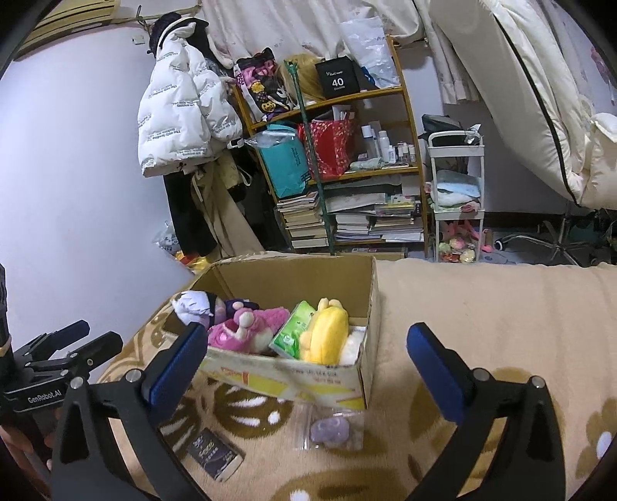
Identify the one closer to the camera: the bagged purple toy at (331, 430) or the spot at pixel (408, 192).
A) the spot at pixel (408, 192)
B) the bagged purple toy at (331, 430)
B) the bagged purple toy at (331, 430)
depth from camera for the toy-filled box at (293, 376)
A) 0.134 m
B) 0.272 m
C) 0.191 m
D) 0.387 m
C) 0.191 m
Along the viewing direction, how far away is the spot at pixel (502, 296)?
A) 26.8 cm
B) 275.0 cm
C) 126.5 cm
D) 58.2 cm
A) 26.8 cm
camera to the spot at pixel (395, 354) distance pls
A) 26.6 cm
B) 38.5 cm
A) 26.6 cm
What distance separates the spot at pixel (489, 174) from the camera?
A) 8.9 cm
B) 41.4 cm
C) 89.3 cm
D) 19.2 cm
C) 89.3 cm
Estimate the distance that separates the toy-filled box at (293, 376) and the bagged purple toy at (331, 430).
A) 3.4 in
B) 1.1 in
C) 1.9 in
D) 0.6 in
A) 3.4 in
